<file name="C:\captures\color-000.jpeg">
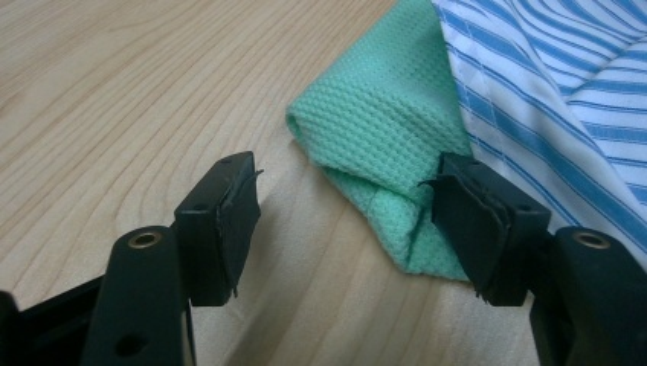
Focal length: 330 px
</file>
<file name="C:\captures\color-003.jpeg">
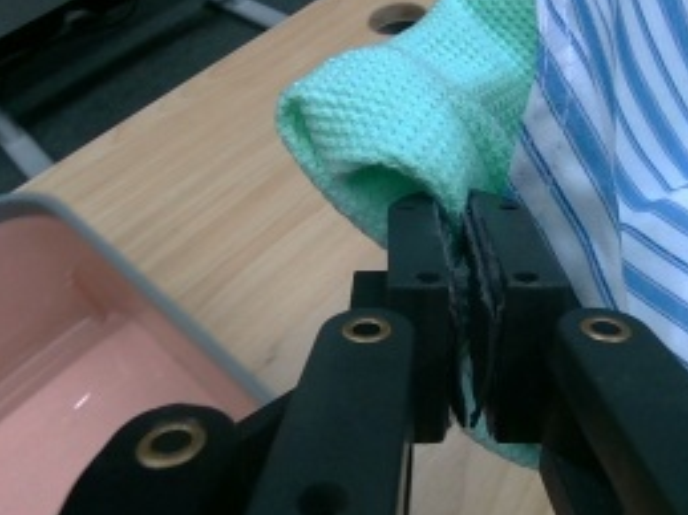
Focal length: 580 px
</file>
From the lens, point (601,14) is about 4.0 in away.
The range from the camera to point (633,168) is 4.3 in.
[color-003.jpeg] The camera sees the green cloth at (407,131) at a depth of 3.8 in.
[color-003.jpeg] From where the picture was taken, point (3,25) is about 59.9 in away.
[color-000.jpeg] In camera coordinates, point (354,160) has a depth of 3.6 in.
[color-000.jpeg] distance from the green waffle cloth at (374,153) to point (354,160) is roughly 0.2 in
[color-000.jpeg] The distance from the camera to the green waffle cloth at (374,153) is 3.6 in.
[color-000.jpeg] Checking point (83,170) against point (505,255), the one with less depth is point (505,255).
